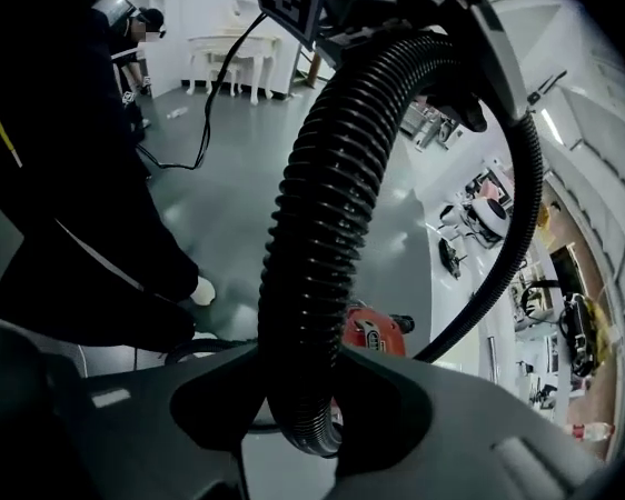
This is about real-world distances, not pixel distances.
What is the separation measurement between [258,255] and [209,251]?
225mm

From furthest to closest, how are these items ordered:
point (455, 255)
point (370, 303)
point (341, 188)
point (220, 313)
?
1. point (455, 255)
2. point (370, 303)
3. point (220, 313)
4. point (341, 188)

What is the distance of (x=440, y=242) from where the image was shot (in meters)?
1.472

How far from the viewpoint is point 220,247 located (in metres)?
0.705

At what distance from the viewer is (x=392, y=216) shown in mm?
1208

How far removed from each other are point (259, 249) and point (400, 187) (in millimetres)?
1432

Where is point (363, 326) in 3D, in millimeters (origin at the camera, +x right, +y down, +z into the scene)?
(98, 143, 296)

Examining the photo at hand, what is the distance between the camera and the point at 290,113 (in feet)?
5.074

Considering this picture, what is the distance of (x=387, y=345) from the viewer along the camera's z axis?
30.1 centimetres

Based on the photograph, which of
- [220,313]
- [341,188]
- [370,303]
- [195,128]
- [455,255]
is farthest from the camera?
[455,255]

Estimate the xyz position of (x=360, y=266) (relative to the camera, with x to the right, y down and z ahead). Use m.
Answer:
(0.267, 0.087, 0.911)

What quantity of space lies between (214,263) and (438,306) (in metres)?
1.524

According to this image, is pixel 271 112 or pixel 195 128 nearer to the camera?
pixel 195 128

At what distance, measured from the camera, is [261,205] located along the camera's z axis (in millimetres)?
877

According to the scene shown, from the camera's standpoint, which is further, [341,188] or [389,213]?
[389,213]

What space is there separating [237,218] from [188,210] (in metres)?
0.264

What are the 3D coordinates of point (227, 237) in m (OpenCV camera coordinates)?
(-0.398, -0.064, 0.735)

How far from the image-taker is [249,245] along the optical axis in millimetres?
755

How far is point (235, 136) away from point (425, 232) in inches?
67.13

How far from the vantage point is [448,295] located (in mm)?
1224

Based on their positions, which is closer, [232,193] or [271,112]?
[232,193]

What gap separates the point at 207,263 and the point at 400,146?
2806mm

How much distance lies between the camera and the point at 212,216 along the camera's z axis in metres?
0.757
